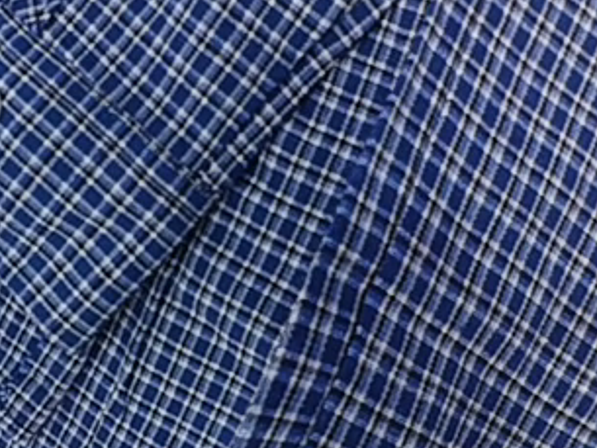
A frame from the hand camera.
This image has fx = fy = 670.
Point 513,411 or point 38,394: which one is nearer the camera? Point 513,411
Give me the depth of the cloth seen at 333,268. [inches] 5.5 inches
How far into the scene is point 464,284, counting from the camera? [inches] 5.4 inches
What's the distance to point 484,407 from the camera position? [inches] 5.5 inches
